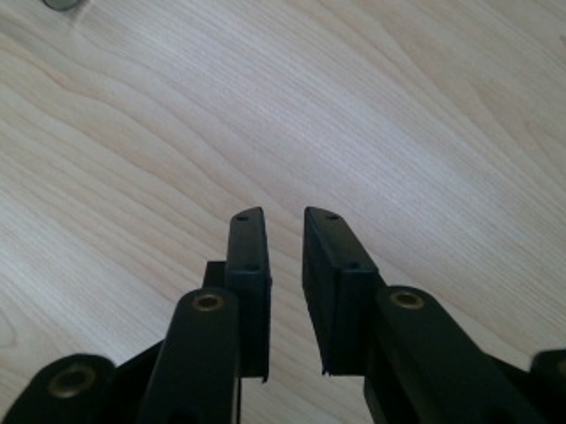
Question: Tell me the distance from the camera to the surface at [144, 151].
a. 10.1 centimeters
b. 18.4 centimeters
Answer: b. 18.4 centimeters

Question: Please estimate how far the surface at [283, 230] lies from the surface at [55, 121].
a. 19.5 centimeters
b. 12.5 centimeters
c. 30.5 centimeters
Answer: b. 12.5 centimeters

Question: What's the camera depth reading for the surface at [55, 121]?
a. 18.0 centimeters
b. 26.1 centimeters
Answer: a. 18.0 centimeters

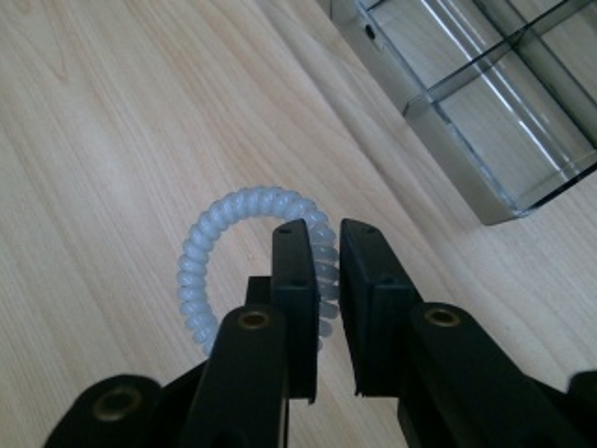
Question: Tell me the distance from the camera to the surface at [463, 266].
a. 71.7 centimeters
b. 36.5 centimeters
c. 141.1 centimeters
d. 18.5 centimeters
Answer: d. 18.5 centimeters

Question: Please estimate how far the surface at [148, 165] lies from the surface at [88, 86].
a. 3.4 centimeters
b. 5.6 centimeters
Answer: b. 5.6 centimeters

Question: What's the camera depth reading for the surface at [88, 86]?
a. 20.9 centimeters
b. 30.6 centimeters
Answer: a. 20.9 centimeters

